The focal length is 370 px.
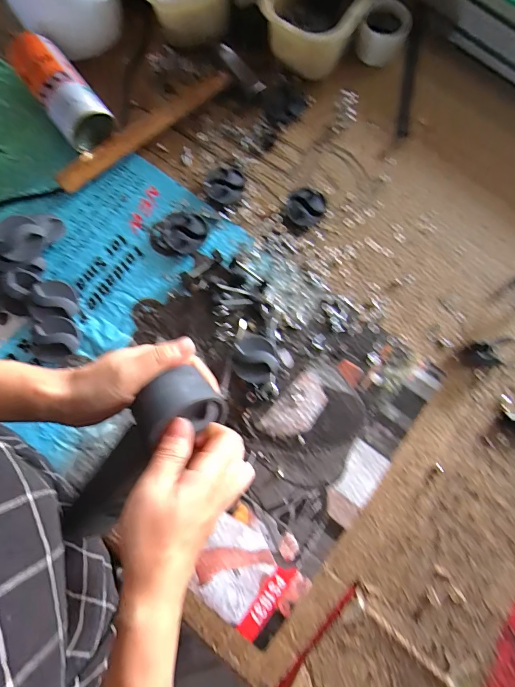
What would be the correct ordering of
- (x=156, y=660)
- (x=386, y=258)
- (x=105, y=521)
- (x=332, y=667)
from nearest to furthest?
1. (x=156, y=660)
2. (x=105, y=521)
3. (x=332, y=667)
4. (x=386, y=258)

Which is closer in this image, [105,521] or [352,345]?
[105,521]

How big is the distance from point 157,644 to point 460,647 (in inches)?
14.55

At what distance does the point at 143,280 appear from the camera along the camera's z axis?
490mm

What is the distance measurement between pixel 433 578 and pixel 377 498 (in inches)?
4.06

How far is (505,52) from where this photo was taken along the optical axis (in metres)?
0.526

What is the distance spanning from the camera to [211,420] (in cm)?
29.3

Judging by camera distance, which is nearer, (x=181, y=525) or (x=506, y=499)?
(x=181, y=525)

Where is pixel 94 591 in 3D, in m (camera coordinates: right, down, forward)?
(-0.149, 0.227, 0.339)

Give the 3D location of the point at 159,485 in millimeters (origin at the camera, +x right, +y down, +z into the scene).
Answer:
(-65, 94, 246)

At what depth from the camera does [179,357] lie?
0.288 metres

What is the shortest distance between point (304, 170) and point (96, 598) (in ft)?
1.835

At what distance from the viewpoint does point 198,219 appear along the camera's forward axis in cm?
49.6

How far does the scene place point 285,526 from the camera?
1.432ft

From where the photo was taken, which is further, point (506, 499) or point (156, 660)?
point (506, 499)

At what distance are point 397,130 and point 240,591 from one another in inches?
25.28

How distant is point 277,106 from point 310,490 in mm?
536

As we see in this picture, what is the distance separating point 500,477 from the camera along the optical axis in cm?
44.6

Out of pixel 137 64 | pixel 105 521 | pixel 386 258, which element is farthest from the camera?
pixel 137 64

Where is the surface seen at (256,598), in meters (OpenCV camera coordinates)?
(-0.001, 0.287, 0.417)

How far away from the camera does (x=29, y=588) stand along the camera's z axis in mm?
188

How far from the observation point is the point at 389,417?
18.08 inches

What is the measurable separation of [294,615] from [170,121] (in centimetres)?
65.1
